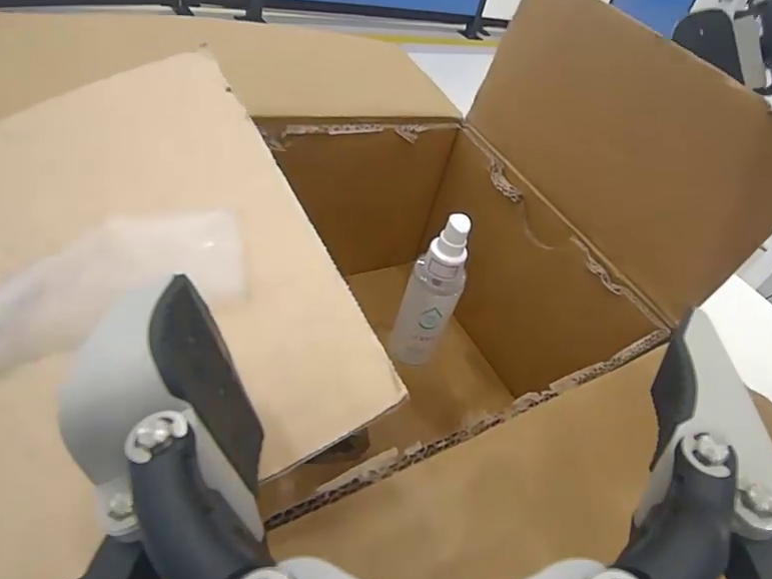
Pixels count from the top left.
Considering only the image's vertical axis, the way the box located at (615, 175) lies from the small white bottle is up.
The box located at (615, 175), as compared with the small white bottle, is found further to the right in the image.
